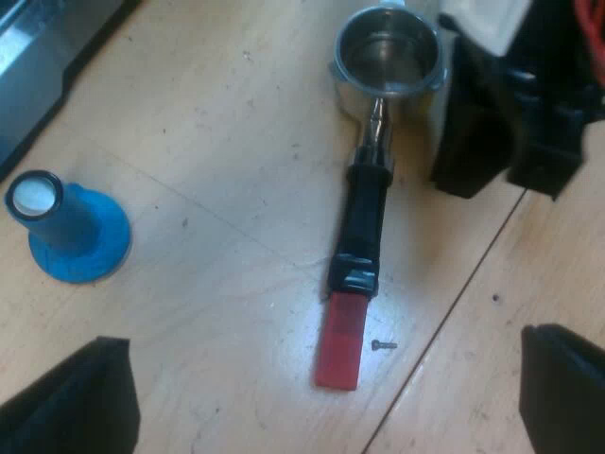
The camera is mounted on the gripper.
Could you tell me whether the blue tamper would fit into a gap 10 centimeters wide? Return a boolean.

true

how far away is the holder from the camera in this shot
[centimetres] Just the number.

30.7

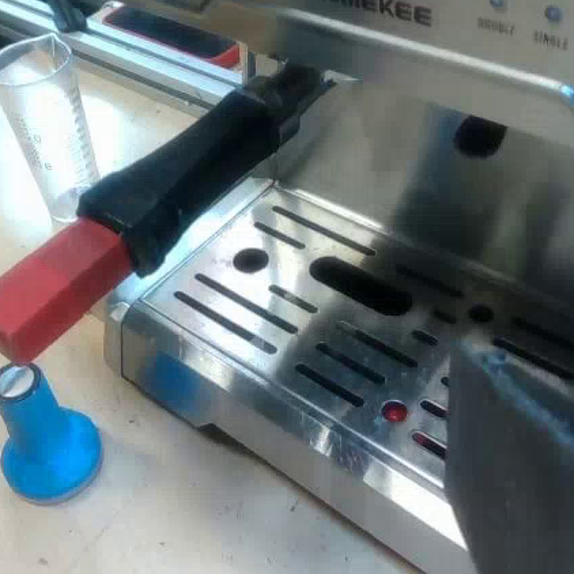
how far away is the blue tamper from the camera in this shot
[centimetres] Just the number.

39.9

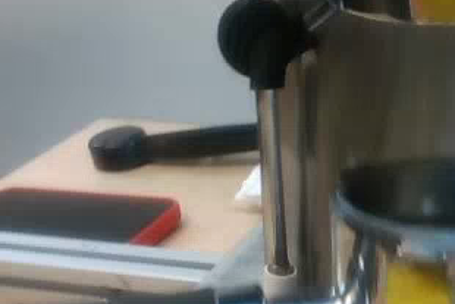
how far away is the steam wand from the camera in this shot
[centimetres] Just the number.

32.1

